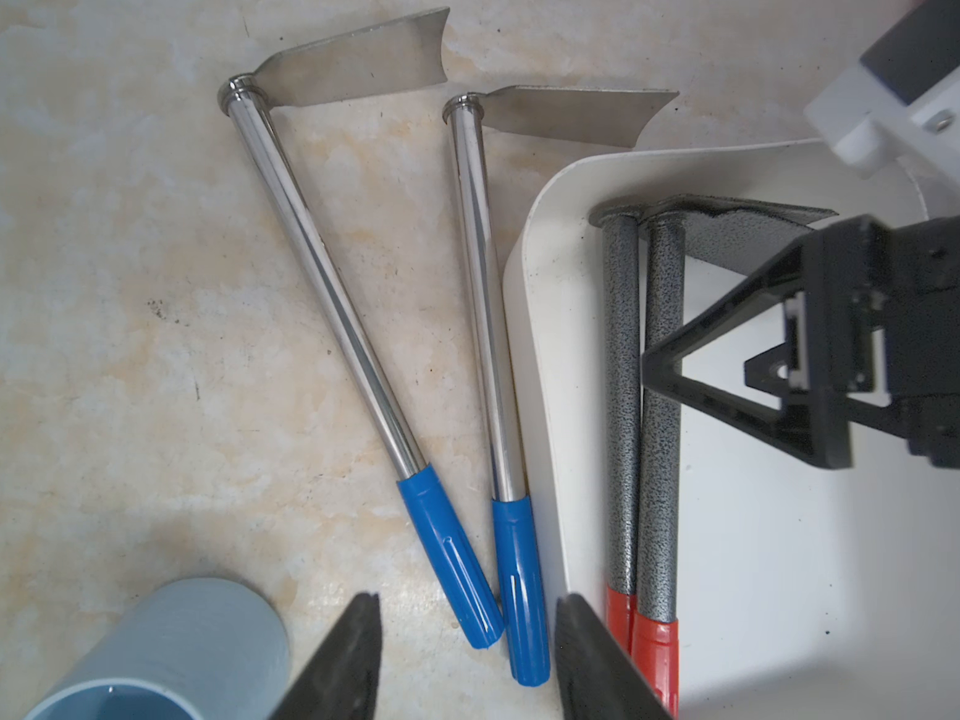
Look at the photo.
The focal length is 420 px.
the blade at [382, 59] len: 110 mm
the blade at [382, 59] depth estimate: 250 mm
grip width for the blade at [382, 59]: 40 mm
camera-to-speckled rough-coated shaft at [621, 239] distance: 255 mm
